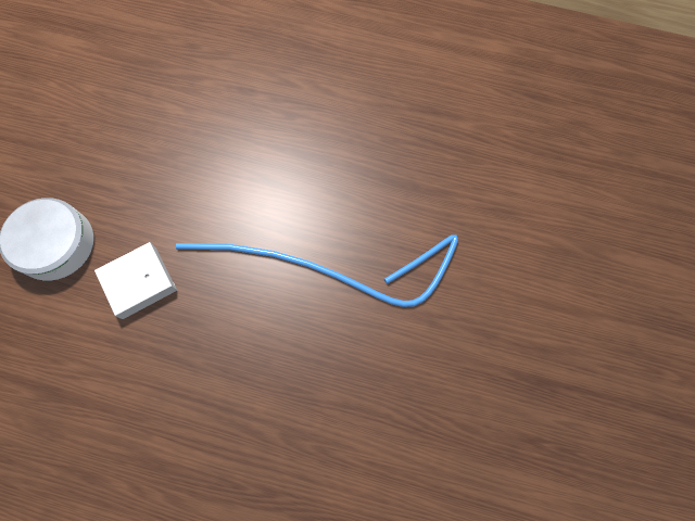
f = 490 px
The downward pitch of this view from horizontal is 72°.
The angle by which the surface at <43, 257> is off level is 0°.
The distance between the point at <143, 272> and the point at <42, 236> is 0.110 metres.
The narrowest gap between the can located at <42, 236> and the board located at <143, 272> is 0.023 metres.
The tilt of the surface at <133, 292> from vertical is 90°.
